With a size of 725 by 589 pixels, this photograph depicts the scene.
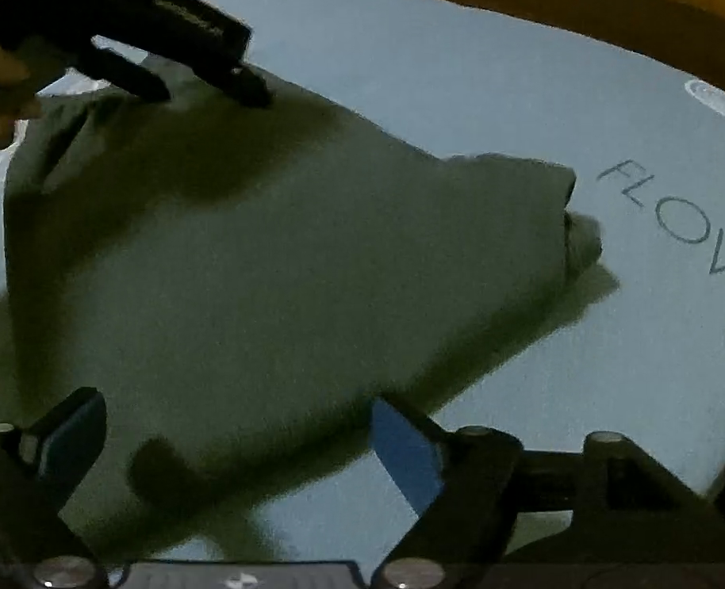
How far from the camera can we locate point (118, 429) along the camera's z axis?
0.154 meters

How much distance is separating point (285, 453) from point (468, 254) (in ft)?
0.256

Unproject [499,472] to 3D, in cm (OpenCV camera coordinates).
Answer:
(2.1, 2.7, 8.5)

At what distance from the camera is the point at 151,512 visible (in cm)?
13.5

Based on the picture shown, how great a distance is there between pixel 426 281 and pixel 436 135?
119mm

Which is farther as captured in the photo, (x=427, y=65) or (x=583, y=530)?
(x=427, y=65)

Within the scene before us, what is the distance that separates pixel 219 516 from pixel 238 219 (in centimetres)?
10.9

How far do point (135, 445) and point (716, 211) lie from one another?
0.742 feet

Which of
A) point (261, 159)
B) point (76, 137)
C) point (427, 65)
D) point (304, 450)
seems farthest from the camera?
point (427, 65)

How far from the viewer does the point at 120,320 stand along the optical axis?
18.8 cm

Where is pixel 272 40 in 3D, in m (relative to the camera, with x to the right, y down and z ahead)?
(-0.060, -0.184, 0.399)

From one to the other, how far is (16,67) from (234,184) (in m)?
0.100

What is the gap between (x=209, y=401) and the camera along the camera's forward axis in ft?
0.519

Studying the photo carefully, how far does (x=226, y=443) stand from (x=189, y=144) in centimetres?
15.4

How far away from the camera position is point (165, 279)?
198 mm

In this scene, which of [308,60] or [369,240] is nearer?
[369,240]

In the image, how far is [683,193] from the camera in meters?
0.217

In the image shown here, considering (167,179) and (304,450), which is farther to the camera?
(167,179)

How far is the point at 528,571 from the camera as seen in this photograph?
0.059 meters

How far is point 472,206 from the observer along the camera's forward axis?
185mm

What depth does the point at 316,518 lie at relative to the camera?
0.138 m

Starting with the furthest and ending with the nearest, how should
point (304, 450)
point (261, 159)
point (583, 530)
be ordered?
point (261, 159)
point (304, 450)
point (583, 530)

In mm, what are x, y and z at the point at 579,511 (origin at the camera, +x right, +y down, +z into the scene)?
(30, 29, 72)
